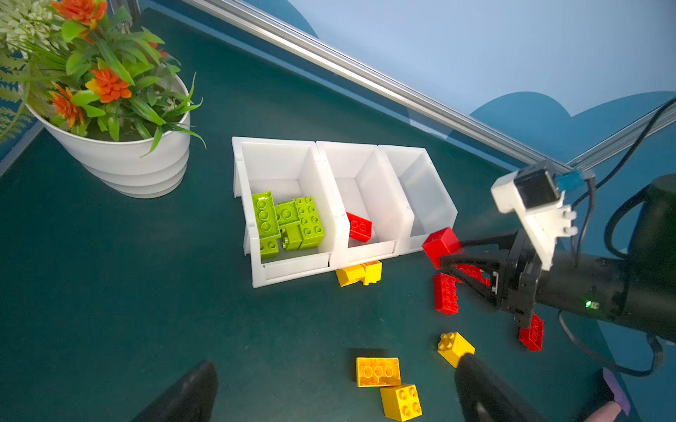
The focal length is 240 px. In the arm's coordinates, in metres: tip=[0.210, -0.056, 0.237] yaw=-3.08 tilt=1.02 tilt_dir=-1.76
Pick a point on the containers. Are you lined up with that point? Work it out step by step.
Containers: pixel (321, 161)
Where the gripper would land if lowered straight down: (258, 371)
Gap right in the picture ≈ 0.046 m
Gap up in the picture ≈ 0.252 m
Picture right, in the arm's axes = (cos(yaw), sin(yaw)) = (cos(-3.08), sin(-3.08)) = (-0.998, -0.062)
Picture up, in the arm's axes = (-sin(yaw), cos(yaw)) = (0.062, -0.998)
Move = gap right × picture right + gap up × picture up = 0.046 × (-0.998, -0.062) + 0.252 × (0.062, -0.998) = (-0.030, -0.254) m
Target = tip + move = (0.210, -0.056) + (-0.030, -0.254) = (0.180, -0.310) m
Distance to move = √((-0.030)² + (-0.254)²) = 0.256 m
Lined up (within 0.02 m)? 0.256 ≥ 0.02, so no
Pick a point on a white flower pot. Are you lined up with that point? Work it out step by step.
White flower pot: pixel (124, 161)
Where the gripper would land if lowered straight down: (258, 371)
Gap right in the picture ≈ -0.162 m
Gap up in the picture ≈ 0.170 m
Picture right, in the arm's axes = (cos(yaw), sin(yaw)) = (cos(-3.08), sin(-3.08)) = (-0.998, -0.062)
Picture up, in the arm's axes = (-sin(yaw), cos(yaw)) = (0.062, -0.998)
Move = gap right × picture right + gap up × picture up = -0.162 × (-0.998, -0.062) + 0.170 × (0.062, -0.998) = (0.172, -0.160) m
Target = tip + move = (0.210, -0.056) + (0.172, -0.160) = (0.382, -0.216) m
Distance to move = √(0.172² + (-0.160)²) = 0.235 m
Lined up (within 0.02 m)? 0.235 ≥ 0.02, so no
